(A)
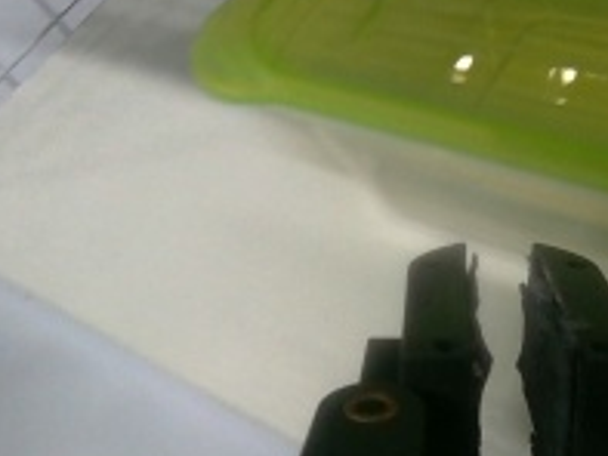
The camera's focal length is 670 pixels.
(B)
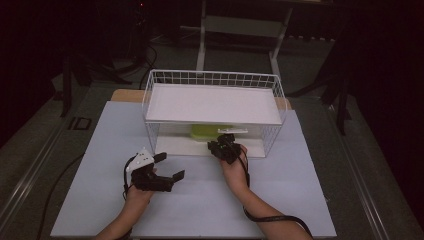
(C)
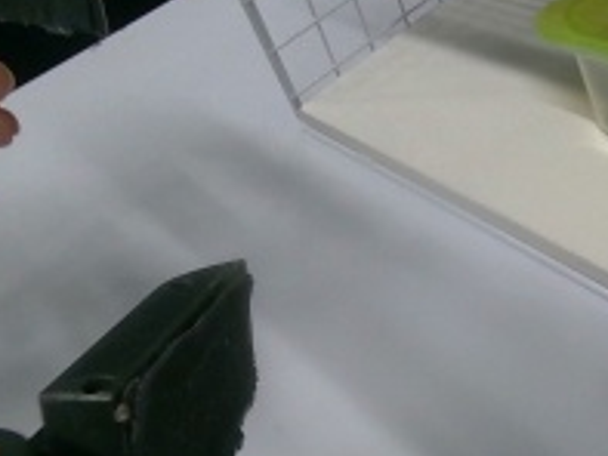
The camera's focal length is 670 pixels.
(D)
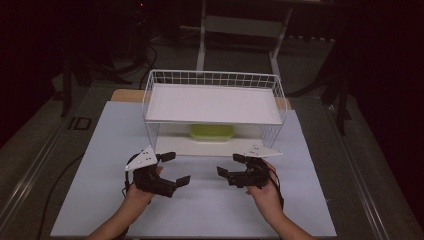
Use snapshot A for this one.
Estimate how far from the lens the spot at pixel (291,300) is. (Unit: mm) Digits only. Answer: 155
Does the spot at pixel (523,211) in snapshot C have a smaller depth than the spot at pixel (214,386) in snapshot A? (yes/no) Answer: No.
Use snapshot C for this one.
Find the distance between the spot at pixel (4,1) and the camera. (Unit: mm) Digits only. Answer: 209
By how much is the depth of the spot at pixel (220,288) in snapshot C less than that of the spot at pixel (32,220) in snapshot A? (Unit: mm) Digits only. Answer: 121
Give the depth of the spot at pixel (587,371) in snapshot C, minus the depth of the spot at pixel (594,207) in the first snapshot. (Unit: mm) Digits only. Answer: 64
